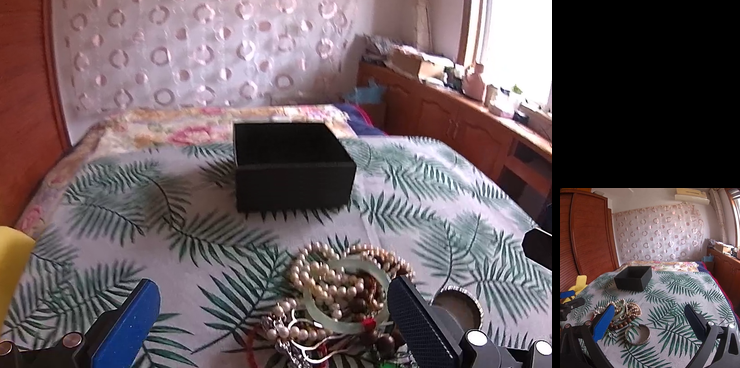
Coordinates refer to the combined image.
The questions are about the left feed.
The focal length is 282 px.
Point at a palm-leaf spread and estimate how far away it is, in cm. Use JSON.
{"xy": [165, 210], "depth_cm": 30.3}
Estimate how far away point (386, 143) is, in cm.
48.4
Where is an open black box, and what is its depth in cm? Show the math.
Location: (295, 169)
Endpoints: (235, 169), (356, 164)
Span in the image = √((356 - 235)² + (169 - 164)²) = 121 px
True span ≈ 12.5 cm
Distance = focal length × true span / span in the image = 282 × 12.5 / 121 = 29.1 cm
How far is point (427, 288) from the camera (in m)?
0.225
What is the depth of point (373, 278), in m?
0.217
